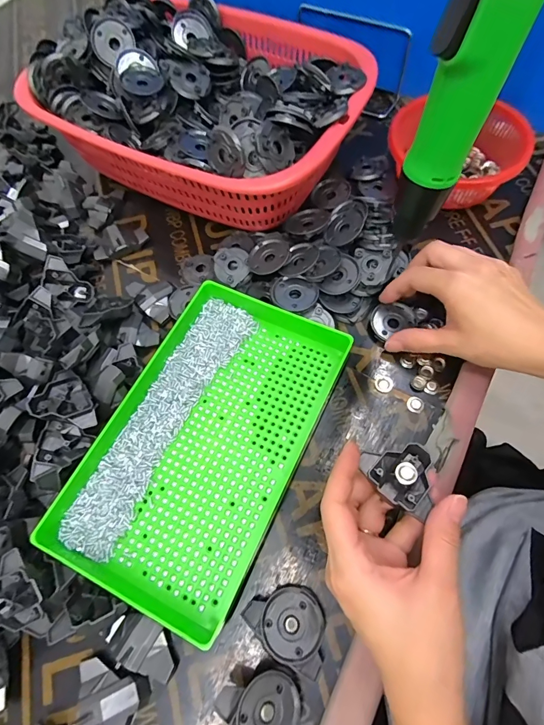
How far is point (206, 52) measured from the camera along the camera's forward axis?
41.7 centimetres

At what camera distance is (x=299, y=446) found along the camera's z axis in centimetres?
31.6

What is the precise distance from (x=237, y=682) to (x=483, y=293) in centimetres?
32.9

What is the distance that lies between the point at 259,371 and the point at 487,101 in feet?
0.792

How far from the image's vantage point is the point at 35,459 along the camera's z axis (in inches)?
12.25

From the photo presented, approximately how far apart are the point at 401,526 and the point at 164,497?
18.1 cm

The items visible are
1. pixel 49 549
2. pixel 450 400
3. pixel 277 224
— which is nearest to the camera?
pixel 49 549

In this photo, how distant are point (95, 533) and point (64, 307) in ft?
0.711

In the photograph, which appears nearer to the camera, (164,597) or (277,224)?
(164,597)

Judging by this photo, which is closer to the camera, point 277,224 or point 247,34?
point 277,224

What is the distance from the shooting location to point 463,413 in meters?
0.316

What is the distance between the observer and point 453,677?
0.198m

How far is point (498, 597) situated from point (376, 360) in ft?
0.694

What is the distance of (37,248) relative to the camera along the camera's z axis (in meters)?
0.380

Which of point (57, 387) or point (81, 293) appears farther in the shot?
point (81, 293)

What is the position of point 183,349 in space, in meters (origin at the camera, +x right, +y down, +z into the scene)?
(-0.078, -0.012, 0.351)

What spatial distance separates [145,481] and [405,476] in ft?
0.654

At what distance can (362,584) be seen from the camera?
217 mm

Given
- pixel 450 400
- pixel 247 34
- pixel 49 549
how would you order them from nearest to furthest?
pixel 49 549, pixel 450 400, pixel 247 34

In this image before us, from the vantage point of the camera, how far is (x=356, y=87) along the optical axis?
365mm

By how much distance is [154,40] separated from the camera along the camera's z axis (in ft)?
1.379

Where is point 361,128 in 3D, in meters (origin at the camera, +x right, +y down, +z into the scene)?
(0.114, -0.295, 0.486)

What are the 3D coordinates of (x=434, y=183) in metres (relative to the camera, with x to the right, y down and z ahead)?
(0.094, -0.103, 0.220)
